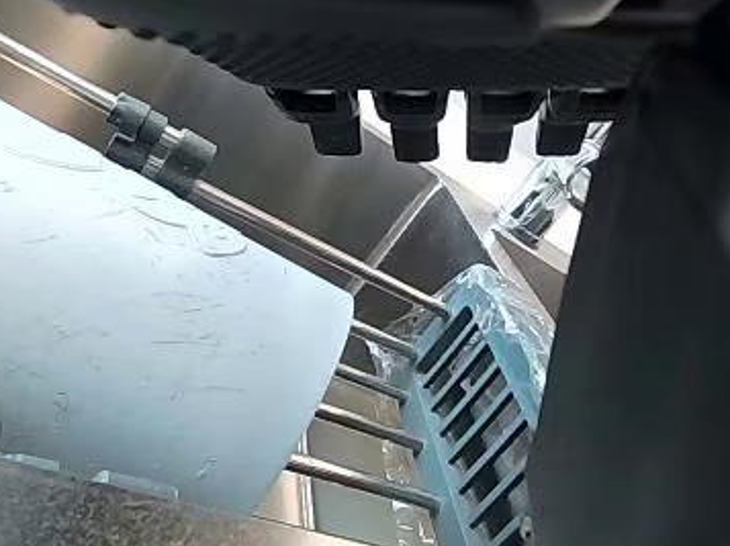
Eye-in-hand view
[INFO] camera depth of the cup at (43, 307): 5.3 in
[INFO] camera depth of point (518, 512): 9.6 in
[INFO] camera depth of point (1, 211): 5.4 in
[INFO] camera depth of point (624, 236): 2.1 in
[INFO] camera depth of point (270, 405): 5.6 in
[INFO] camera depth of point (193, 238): 6.3 in
